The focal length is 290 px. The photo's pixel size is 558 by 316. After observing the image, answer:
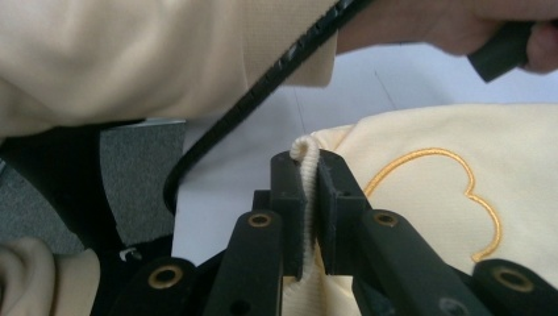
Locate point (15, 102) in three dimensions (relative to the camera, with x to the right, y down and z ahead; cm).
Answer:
(-18.3, -3.9, 19.8)

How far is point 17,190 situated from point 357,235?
123.3 cm

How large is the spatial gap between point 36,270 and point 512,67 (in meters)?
0.388

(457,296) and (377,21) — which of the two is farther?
(377,21)

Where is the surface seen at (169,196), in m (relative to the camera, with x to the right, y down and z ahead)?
(-0.085, 0.030, 0.221)

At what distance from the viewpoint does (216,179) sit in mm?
225

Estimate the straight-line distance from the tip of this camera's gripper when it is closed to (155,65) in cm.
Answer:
12.6

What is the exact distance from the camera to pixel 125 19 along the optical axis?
165 millimetres

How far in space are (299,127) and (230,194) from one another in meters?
0.089

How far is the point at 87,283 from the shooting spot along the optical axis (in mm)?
263

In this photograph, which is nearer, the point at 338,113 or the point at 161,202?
the point at 338,113

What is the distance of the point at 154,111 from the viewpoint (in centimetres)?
21.7

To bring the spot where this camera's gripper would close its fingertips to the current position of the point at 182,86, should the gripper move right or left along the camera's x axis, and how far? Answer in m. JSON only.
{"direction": "left", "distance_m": 0.075}

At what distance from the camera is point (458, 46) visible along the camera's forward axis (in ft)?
0.536

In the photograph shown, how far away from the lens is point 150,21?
0.541 feet

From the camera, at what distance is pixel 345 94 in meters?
0.290

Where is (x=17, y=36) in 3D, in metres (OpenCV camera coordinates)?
(-0.150, -0.070, 0.164)

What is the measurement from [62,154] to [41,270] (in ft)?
0.345

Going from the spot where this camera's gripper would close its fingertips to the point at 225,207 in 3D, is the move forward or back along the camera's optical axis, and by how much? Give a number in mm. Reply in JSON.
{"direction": "forward", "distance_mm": 99}

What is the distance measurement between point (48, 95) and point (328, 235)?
21.4 cm

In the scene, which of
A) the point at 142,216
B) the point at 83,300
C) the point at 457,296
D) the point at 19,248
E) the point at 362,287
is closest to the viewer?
the point at 457,296

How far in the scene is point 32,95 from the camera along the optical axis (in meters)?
0.193

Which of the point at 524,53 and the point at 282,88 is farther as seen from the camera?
the point at 282,88

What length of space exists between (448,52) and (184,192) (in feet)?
0.657

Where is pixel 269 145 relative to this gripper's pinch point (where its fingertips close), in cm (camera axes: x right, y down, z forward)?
(-1.7, -1.7, 13.5)

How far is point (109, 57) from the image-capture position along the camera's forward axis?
179 millimetres

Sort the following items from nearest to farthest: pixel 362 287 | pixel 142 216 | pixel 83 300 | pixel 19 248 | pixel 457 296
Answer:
1. pixel 457 296
2. pixel 362 287
3. pixel 83 300
4. pixel 19 248
5. pixel 142 216
